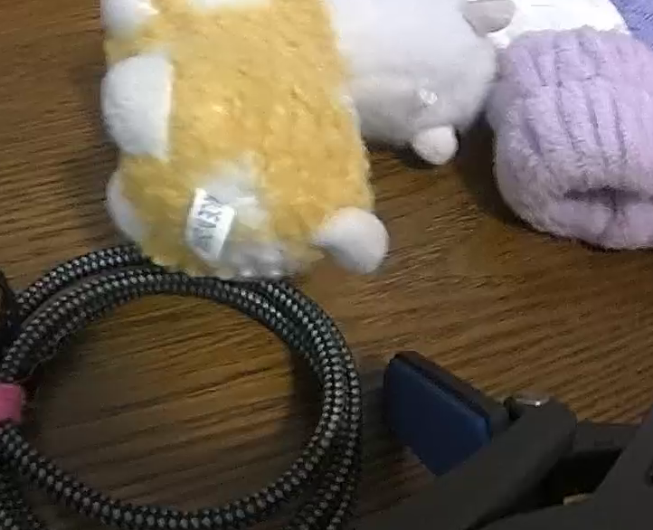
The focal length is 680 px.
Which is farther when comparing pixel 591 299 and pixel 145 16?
pixel 591 299

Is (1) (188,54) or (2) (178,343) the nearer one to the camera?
(1) (188,54)

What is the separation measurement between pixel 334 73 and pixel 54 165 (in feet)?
0.301

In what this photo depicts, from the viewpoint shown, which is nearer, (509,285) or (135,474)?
(135,474)

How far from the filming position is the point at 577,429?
0.329 feet

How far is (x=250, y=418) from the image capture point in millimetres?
152

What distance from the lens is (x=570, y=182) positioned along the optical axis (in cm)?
17.6

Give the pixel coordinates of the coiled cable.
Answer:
(173, 407)

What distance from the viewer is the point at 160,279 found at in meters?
0.156

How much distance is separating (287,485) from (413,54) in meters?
0.114

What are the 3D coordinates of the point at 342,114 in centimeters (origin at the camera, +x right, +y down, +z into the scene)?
(0.4, -3.0, 13.6)

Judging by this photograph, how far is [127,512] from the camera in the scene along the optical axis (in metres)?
0.116

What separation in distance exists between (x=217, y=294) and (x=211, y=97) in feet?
0.182

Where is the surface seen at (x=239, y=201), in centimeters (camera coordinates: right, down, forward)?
(-1.6, -1.2, 12.3)

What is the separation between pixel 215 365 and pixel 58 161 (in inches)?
3.17

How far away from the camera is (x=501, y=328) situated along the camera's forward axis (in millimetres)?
177

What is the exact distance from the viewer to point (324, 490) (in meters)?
0.132

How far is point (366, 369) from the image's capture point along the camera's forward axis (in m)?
0.165
